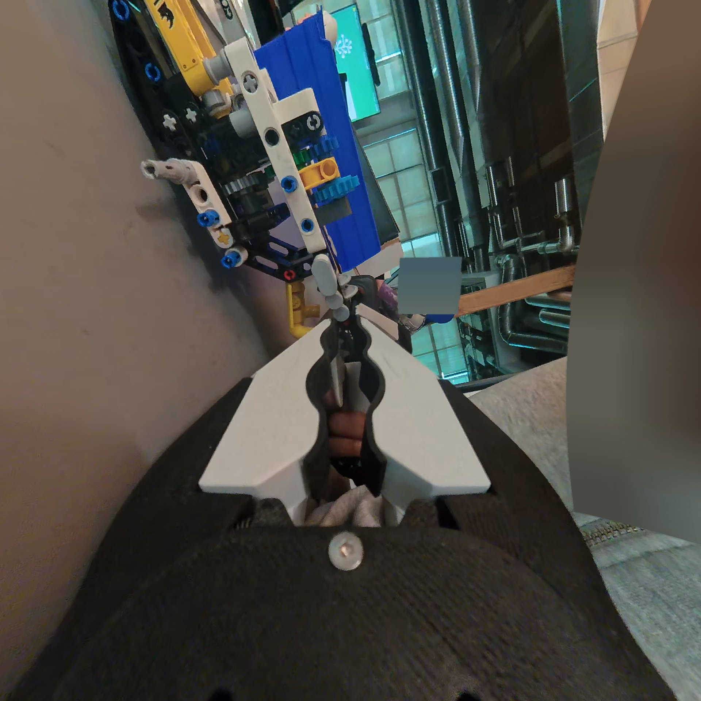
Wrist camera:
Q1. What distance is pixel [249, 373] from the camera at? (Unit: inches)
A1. Somewhere near 5.6 inches.

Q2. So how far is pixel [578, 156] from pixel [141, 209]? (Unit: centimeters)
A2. I'd say 315.6 centimeters.

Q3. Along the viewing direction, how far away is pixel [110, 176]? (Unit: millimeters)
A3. Close to 88 millimeters.

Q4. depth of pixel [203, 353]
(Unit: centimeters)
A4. It's about 11.0 centimeters away.

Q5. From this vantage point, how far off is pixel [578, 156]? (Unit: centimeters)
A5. About 224.8 centimeters.

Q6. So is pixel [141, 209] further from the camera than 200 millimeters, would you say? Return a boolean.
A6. False

